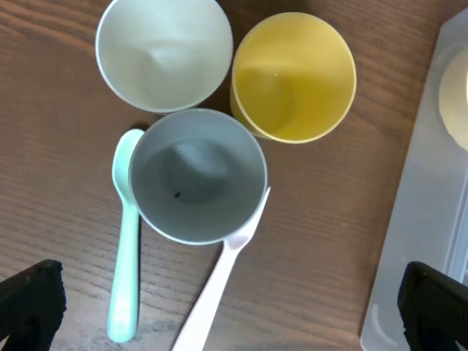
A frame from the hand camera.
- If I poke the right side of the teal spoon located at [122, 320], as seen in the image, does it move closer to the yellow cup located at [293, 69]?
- no
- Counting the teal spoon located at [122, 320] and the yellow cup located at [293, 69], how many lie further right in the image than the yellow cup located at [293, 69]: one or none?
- none
